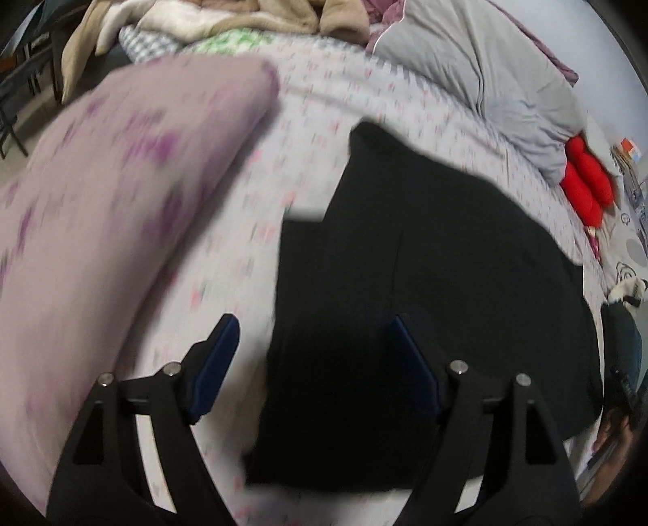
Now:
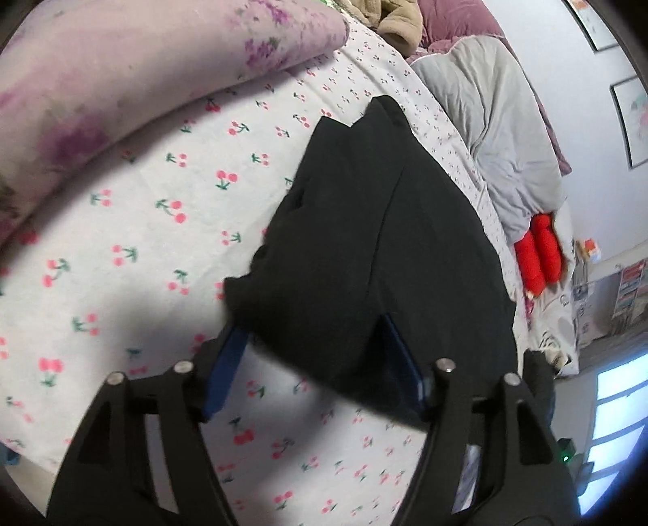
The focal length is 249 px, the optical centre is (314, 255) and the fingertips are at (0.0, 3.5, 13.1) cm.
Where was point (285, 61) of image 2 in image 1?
[207, 189]
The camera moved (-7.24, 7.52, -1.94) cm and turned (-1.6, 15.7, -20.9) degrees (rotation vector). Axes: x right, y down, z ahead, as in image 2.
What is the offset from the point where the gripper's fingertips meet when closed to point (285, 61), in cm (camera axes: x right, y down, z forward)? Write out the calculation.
Same point in image 1: (207, 189)
Lens distortion: large, but it has little effect on this depth
With the camera's turn undone = (207, 189) rotated by (1.6, -15.7, 20.9) degrees = (153, 117)
Disparity in x = 153 - 285 = -132 px
Pixels from centre = 153 - 314 = -161 px
Depth = (focal length * move right - pixels from centre * move ahead) / disparity = (249 * (-7.24) - (-161) * (-1.94)) / (-132) = (-1802.76 - 312.34) / (-132) = -2115.1 / (-132) = 16.0 cm
Right of the camera ≈ -2.4 cm
Down from the camera ≈ -16.2 cm
From the fingertips = (right, down, depth) - fingertips = (-2.4, -16.2, 16.0) - (0.0, 3.5, 13.1) = (-2.4, -19.7, 2.9) cm
Between the fingers? no
